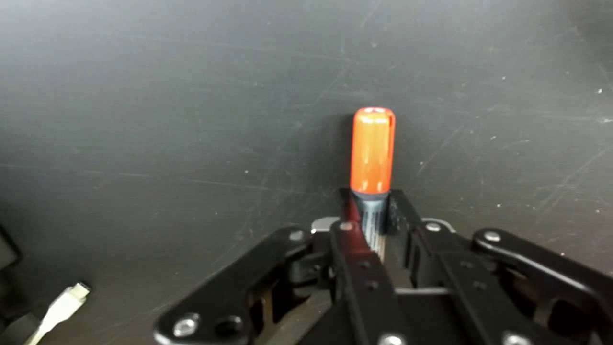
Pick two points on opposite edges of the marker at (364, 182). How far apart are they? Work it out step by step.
Real size ~ 1.8 cm
Edge pixels: (350, 181), (390, 184)
Apparent size = sqrt((390 - 350)**2 + (184 - 181)**2) = 40 px
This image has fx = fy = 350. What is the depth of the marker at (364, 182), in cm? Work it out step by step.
Distance from the camera = focal length * real size / apparent size = 350 * 1.8 / 40 = 15.8 cm
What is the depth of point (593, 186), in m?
0.194
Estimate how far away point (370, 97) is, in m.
0.167
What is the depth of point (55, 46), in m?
0.150
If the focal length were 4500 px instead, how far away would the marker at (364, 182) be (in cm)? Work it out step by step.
Distance from the camera = focal length * real size / apparent size = 4500 * 1.8 / 40 = 202.5 cm
